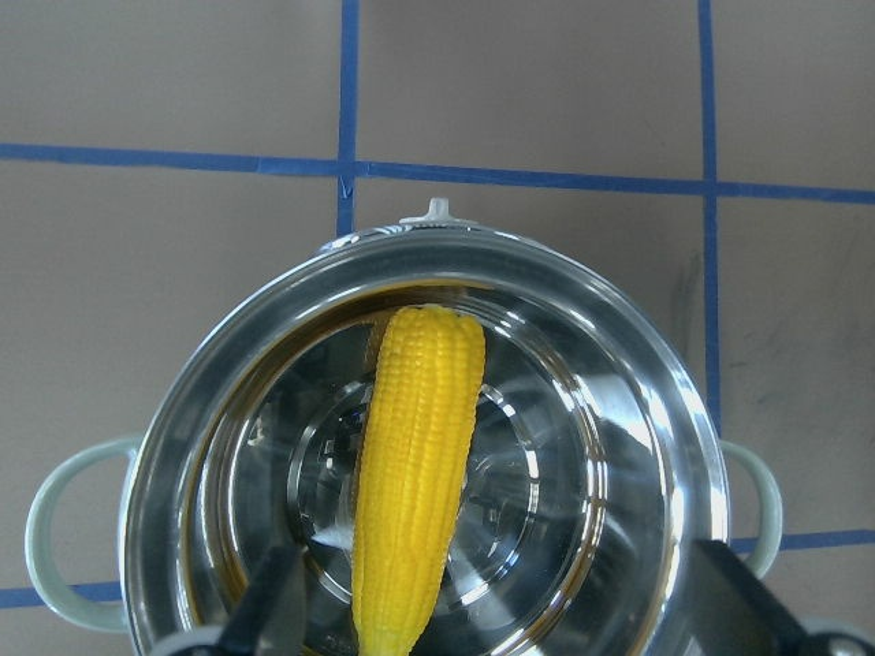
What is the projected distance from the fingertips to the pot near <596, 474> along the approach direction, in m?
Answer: 0.155
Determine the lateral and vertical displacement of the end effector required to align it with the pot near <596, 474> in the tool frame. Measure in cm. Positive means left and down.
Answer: (-6.6, 3.2)
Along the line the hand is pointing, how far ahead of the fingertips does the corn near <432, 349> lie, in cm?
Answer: 13.1
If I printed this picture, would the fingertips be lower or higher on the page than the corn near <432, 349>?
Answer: lower
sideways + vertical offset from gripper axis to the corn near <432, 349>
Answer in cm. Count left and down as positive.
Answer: (1.6, -3.5)
